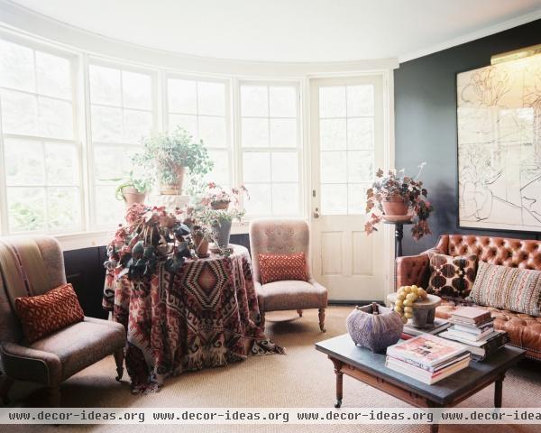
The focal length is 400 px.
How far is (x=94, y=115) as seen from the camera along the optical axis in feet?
12.4

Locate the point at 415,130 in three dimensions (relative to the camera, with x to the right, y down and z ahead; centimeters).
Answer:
(156, -93, 434)

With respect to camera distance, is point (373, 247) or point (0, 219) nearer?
point (0, 219)

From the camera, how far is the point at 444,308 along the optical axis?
3.11 m

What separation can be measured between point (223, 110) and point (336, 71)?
137cm

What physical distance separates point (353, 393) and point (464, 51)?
3299mm

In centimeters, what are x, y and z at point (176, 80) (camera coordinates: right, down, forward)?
(-102, -147, 435)

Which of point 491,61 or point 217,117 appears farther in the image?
point 217,117

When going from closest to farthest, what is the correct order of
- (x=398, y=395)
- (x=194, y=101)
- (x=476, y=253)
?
(x=398, y=395)
(x=476, y=253)
(x=194, y=101)

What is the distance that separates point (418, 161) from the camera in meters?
4.33

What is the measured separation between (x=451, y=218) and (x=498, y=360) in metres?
2.11

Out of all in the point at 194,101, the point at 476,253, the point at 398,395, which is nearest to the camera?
the point at 398,395

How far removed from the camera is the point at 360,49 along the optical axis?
162 inches

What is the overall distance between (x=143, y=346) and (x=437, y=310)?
221cm

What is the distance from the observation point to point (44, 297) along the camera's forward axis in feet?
8.68

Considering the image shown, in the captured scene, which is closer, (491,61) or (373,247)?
(491,61)

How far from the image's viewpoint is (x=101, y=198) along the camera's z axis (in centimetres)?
385

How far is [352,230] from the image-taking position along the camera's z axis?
467 centimetres

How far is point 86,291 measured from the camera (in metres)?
3.56

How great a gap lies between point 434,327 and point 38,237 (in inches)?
110

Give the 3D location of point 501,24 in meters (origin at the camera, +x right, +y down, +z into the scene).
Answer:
(2.04, -1.69, 3.54)

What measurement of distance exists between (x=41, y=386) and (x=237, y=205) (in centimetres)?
245

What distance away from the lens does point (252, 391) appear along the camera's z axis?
2.69m
